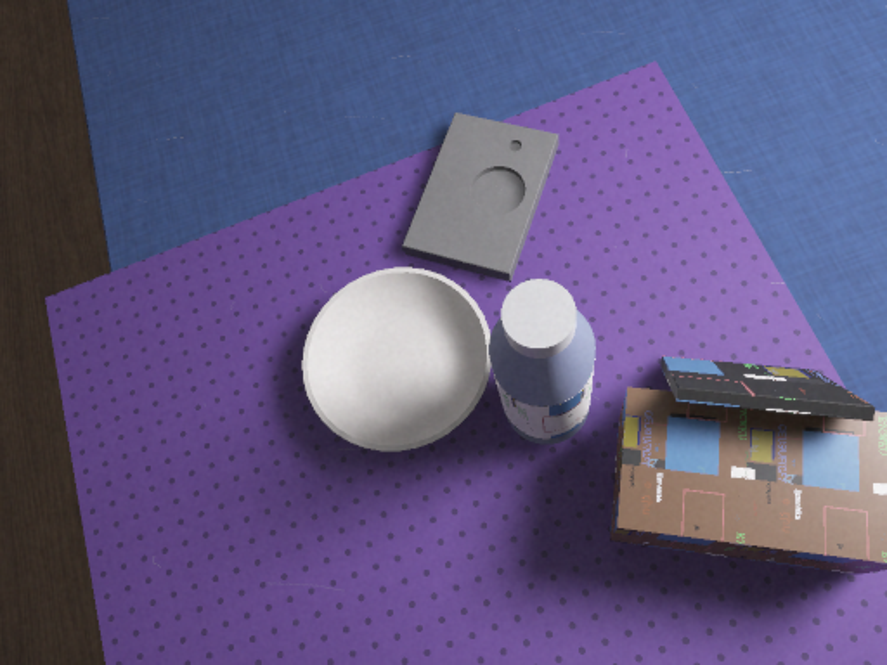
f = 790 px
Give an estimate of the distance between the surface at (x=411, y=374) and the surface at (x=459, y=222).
0.10 m.
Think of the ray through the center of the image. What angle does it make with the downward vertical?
22 deg.
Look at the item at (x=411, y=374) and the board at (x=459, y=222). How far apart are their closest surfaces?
0.02 m.
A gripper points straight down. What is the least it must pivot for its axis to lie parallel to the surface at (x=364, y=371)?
90 deg.
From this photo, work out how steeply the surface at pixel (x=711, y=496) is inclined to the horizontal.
0 deg.
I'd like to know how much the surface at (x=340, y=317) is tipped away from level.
49 deg.
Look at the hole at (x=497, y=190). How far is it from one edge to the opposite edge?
0.03 m.
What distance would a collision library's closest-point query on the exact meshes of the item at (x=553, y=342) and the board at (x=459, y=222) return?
0.05 m.
